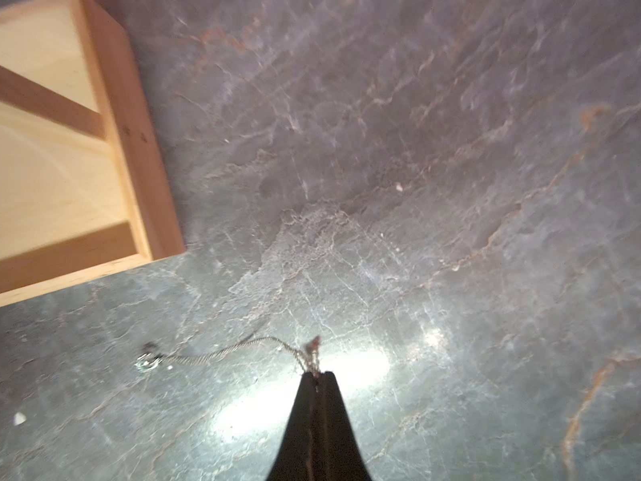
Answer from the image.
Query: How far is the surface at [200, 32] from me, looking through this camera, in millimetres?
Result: 180 millimetres.
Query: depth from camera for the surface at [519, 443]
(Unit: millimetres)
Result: 194 millimetres.
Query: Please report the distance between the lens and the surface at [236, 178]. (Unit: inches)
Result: 7.3 inches.
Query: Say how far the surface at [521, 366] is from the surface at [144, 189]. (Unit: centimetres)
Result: 27.1 centimetres.
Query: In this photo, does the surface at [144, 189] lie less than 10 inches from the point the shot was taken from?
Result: Yes.
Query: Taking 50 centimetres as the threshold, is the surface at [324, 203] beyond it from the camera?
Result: No.
